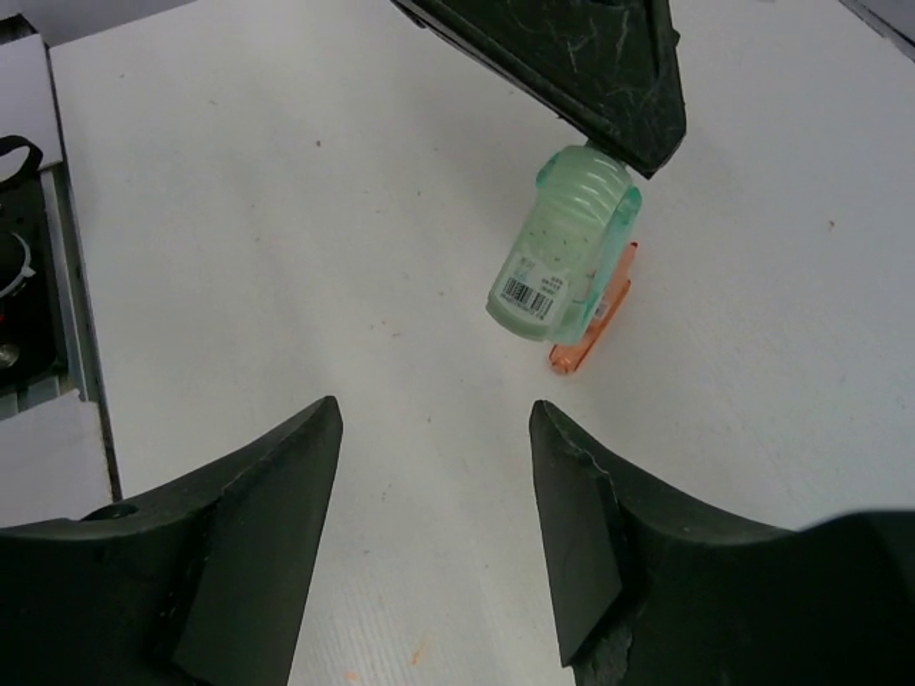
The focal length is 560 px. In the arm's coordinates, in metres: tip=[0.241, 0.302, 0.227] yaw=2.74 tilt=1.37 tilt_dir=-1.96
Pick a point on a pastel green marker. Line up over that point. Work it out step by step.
Pastel green marker: pixel (574, 239)
Spot straight below the gripper: (466, 539)
Error right in the picture ~ 0.036 m
Error up in the picture ~ 0.031 m
Picture right, in the arm's axes = (cos(yaw), sin(yaw)) = (cos(2.74), sin(2.74)) = (-0.920, 0.391)
Picture up, in the arm's axes = (-sin(yaw), cos(yaw)) = (-0.391, -0.920)
Move = error right * picture right + error up * picture up = 0.036 * (-0.920, 0.391) + 0.031 * (-0.391, -0.920) = (-0.045, -0.014) m
Goal = tip + move = (0.241, 0.302) + (-0.045, -0.014) = (0.196, 0.288) m
Distance to move = sqrt((-0.045)**2 + (-0.014)**2) = 0.047 m
Lined up already (within 0.02 m)? 0.047 >= 0.02, so no
